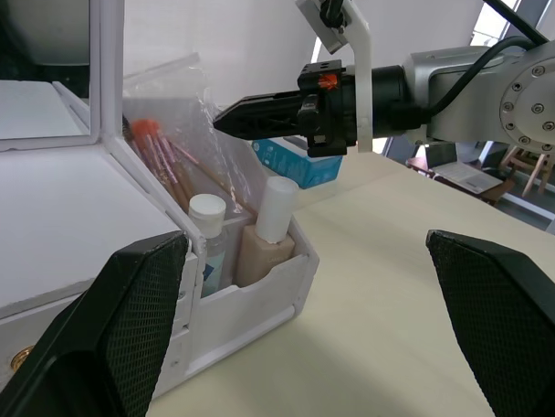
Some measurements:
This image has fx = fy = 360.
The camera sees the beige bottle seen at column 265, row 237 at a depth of 27.1 centimetres.
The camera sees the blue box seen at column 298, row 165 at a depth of 52.2 centimetres.
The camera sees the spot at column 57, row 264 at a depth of 15.4 centimetres.
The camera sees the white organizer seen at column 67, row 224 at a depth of 17.8 centimetres.
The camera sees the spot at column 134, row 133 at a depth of 29.4 centimetres.
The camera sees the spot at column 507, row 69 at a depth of 20.4 centimetres.
